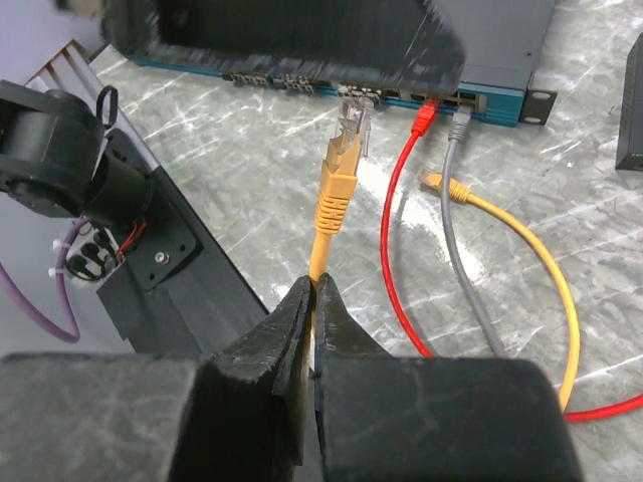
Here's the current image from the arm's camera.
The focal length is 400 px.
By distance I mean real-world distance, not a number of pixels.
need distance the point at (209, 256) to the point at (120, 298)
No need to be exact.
10 centimeters
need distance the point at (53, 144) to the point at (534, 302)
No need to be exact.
37 centimeters
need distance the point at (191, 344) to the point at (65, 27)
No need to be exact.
48 centimeters
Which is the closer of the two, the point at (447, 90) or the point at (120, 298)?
the point at (447, 90)
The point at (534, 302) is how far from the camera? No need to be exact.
28 centimeters
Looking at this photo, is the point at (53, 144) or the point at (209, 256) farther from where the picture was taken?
the point at (209, 256)
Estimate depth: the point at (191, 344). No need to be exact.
35 centimeters
